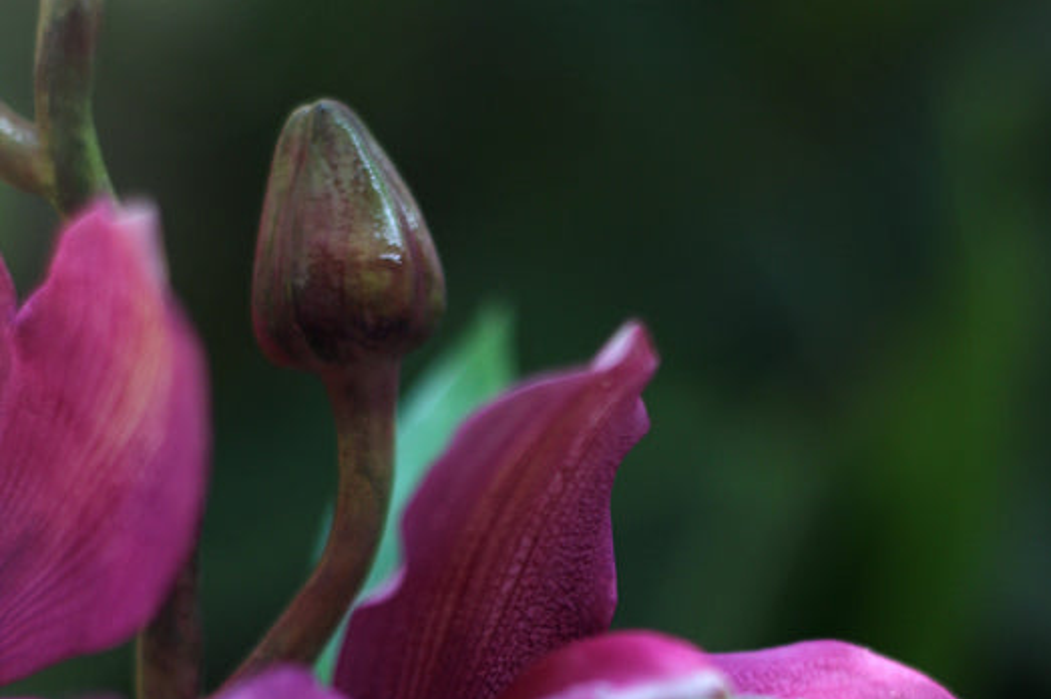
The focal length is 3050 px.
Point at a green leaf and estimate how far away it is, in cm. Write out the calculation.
Pixel: (437, 428)
Opposite edges: (316, 673), (501, 308)
Apparent span = √((501 - 316)² + (673 - 308)²) = 409 px
True span ≈ 5.4 cm
Distance = focal length · true span / apparent span = 3050 · 5.4 / 409 = 40.3 cm
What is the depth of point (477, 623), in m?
0.288
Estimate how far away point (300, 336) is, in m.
0.290
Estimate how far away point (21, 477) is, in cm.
28.2
